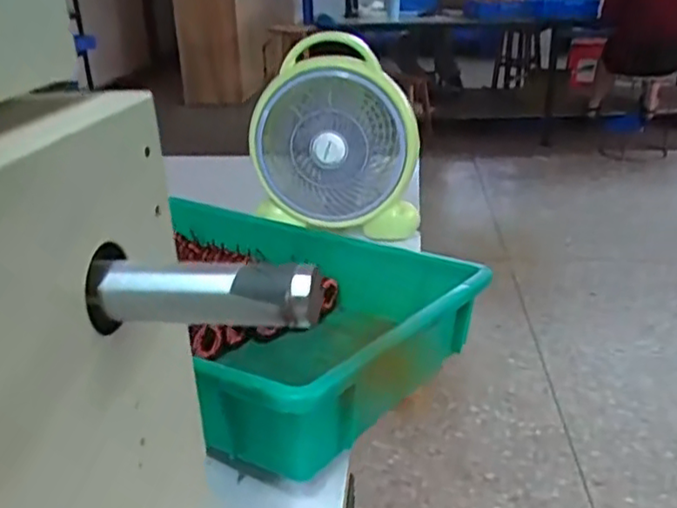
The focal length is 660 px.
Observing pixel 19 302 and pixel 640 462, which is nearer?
pixel 19 302

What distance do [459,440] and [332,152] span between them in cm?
98.9

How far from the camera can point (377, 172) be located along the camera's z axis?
2.737 ft

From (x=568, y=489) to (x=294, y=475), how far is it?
116.8 centimetres

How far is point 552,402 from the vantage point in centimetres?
167.8

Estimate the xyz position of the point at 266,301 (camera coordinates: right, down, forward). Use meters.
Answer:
(-0.022, 0.015, 0.204)

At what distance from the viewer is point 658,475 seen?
4.748ft

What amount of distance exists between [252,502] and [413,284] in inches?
10.75

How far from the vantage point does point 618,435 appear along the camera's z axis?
1.564 meters

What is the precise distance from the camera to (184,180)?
1278mm

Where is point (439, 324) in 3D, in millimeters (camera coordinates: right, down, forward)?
(82, 57, 532)

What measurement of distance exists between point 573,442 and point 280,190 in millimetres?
1090

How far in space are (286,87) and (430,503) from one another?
98.3cm

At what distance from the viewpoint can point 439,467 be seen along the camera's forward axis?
1.488 metres

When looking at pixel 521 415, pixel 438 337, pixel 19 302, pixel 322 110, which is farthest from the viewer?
pixel 521 415

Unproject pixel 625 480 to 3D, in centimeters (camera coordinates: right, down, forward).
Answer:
(62.6, 49.5, 143.8)

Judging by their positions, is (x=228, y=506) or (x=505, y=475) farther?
(x=505, y=475)

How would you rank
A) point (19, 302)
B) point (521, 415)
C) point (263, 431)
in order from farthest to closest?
point (521, 415), point (263, 431), point (19, 302)

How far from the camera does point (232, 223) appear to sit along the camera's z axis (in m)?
0.759

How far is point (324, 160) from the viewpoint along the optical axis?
814 millimetres

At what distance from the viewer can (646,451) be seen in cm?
151.9

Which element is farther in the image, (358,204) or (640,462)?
(640,462)

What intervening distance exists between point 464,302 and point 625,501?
109.0 cm
